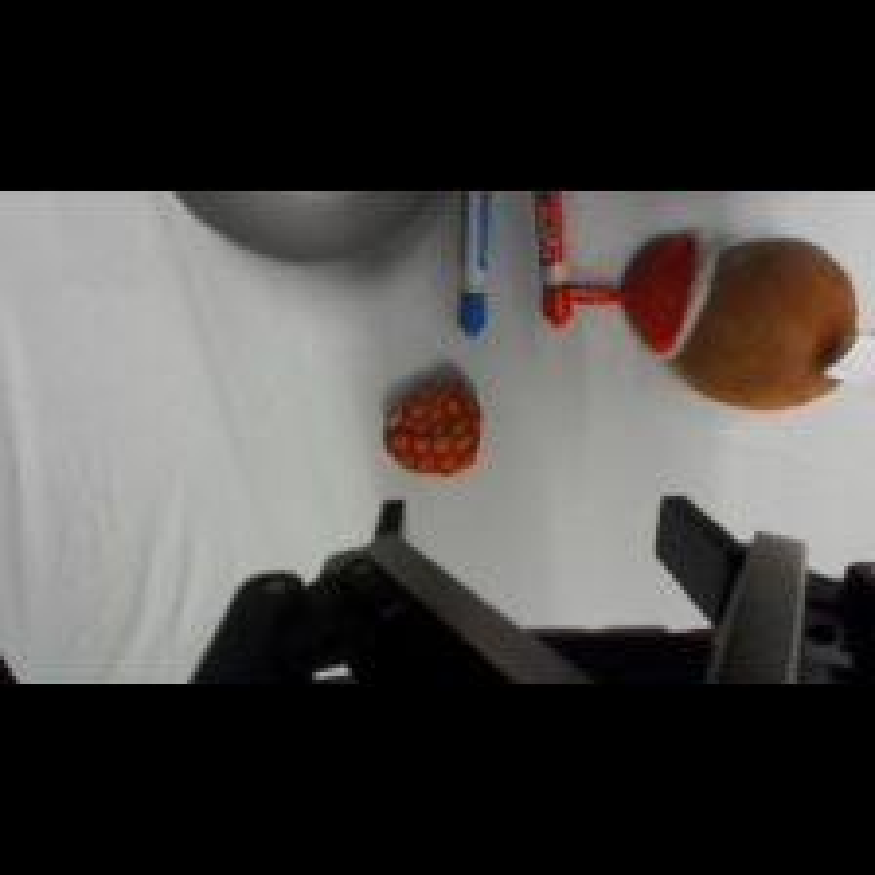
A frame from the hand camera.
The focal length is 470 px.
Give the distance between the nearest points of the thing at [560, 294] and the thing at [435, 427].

69 mm.

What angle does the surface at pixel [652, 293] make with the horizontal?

64 degrees.

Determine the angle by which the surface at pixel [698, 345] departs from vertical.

43 degrees.

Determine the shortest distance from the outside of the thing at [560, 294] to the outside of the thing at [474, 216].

27 mm.

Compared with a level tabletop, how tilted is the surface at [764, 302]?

28 degrees.

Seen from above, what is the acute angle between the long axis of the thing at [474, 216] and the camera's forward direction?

2 degrees.

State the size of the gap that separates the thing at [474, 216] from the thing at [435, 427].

32 mm.

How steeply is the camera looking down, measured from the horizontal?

70 degrees.

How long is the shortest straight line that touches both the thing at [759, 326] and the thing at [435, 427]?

114 mm.

